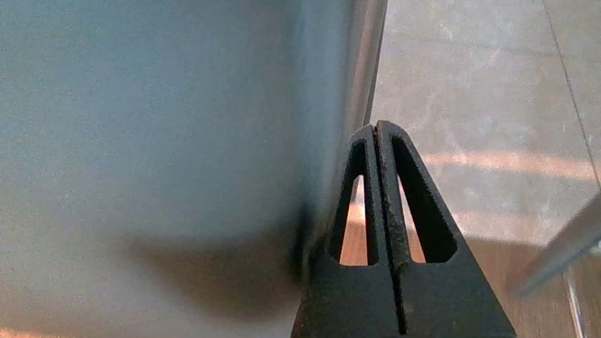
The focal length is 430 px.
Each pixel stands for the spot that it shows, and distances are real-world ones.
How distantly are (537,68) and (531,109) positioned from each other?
16.7cm

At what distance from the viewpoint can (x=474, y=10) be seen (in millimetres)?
1259

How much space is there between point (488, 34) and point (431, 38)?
180mm

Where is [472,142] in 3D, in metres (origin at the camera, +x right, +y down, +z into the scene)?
(0.406, -0.063, 0.966)

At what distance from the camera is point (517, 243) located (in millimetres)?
819

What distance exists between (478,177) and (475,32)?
0.53 metres

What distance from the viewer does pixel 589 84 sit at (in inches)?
42.09

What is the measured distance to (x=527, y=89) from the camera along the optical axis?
1.06m

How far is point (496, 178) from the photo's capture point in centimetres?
90.9

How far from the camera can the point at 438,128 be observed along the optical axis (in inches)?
39.04

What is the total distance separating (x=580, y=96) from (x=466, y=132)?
36.4cm

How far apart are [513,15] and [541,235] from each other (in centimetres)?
76.5

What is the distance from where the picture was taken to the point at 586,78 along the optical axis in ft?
3.55

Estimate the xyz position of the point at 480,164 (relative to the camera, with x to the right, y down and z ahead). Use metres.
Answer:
(0.410, -0.011, 0.931)

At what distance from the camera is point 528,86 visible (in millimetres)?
1070

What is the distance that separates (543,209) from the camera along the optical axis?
0.86 metres

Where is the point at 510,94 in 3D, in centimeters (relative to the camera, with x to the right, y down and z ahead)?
(55.1, -19.5, 105.5)
